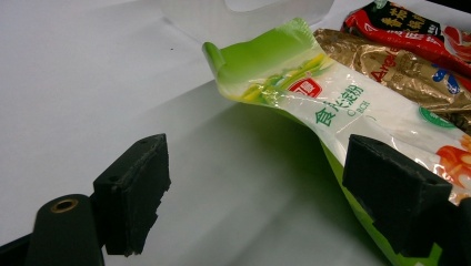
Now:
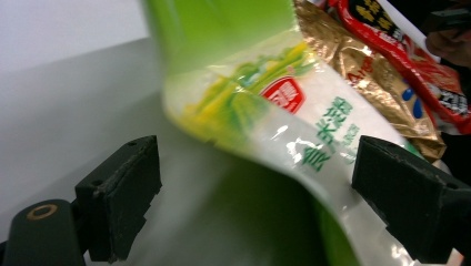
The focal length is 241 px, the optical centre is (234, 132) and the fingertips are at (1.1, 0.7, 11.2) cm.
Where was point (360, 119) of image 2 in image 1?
[371, 96]
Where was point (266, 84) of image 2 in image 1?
[289, 85]
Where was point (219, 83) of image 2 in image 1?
[253, 86]
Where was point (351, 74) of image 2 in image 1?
[374, 72]
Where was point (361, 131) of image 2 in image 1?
[371, 105]
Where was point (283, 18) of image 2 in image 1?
[304, 44]
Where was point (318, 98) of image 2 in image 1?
[333, 88]
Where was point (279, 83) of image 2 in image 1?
[299, 83]
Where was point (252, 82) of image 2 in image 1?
[279, 85]
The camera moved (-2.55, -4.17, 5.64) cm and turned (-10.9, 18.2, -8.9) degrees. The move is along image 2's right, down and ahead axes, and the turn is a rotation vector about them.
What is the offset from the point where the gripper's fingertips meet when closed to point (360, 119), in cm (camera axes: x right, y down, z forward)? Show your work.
Match in image 1: (371, 96)
Lens distortion: small
With the camera's turn undone = (371, 96) rotated by (10.9, -18.2, 8.9) degrees = (293, 69)
Shift in x = 293 - 360 = -67 px
Pixels from centre = 293 - 234 = 59 px
Depth = (focal length · move right - pixels from centre · move ahead) / shift = (241 · (-2.55) - 59 · 5.64) / (-67) = (-614.55 - 332.76) / (-67) = -947.31 / (-67) = 14.1 cm
Right of the camera = (x - centre x) · depth / focal length = (360 - 234) · 14.1 / 241 = 7.4 cm
Down from the camera = (y - centre y) · depth / focal length = (119 - 132) · 14.1 / 241 = -0.8 cm
From the fingertips = (right, down, depth) - fingertips = (7.4, -0.8, 14.1) - (1.1, 0.7, 11.2) = (6.3, -1.5, 2.9) cm
Between the fingers? no
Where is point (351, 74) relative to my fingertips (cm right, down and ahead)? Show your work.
Match in image 1: (374, 72)
Lens distortion: small
With the camera's turn undone = (374, 72) rotated by (10.9, -18.2, 8.9) degrees = (300, 47)
Shift in x = 300 - 351 = -51 px
Pixels from centre = 300 - 234 = 66 px
Depth = (focal length · move right - pixels from centre · move ahead) / shift = (241 · (-2.55) - 66 · 5.64) / (-51) = (-614.55 - 372.24) / (-51) = -986.79 / (-51) = 19.3 cm
Right of the camera = (x - centre x) · depth / focal length = (351 - 234) · 19.3 / 241 = 9.4 cm
Down from the camera = (y - centre y) · depth / focal length = (74 - 132) · 19.3 / 241 = -4.6 cm
From the fingertips = (right, down, depth) - fingertips = (9.4, -4.6, 19.3) - (1.1, 0.7, 11.2) = (8.3, -5.3, 8.1) cm
Between the fingers? no
